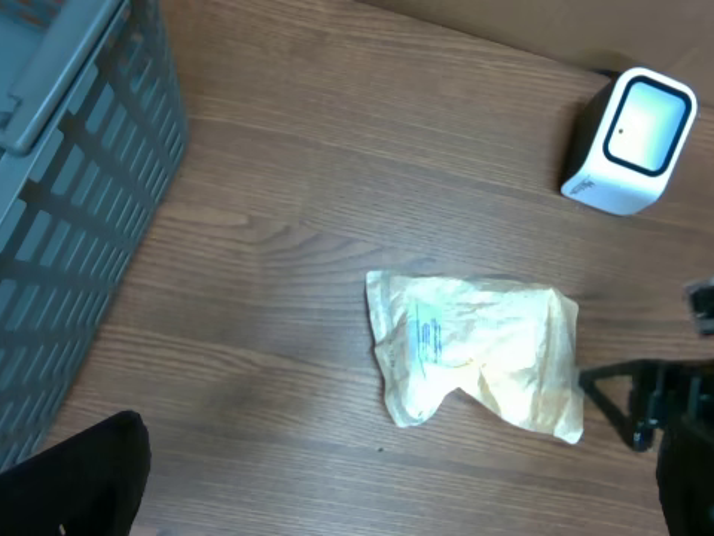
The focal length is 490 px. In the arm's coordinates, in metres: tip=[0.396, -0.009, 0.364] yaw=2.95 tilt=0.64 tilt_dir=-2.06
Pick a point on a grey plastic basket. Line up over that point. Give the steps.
Grey plastic basket: pixel (5, 192)
Going straight down, the gripper lands at: (311, 364)
Offset right in the picture ≈ -0.131 m
Offset up in the picture ≈ 0.075 m
Picture right, in the arm's axes = (cos(yaw), sin(yaw)) = (cos(2.95), sin(2.95)) = (-0.982, 0.190)
Picture up, in the arm's axes = (-sin(yaw), cos(yaw)) = (-0.190, -0.982)
Move = offset right × picture right + offset up × picture up = -0.131 × (-0.982, 0.190) + 0.075 × (-0.190, -0.982) = (0.114, -0.099) m
New position = tip + move = (0.396, -0.009) + (0.114, -0.099) = (0.510, -0.108) m
Distance to move = √(0.114² + (-0.099)²) = 0.151 m
Lined up to begin with (within 0.02 m)? 0.151 ≥ 0.02, so no
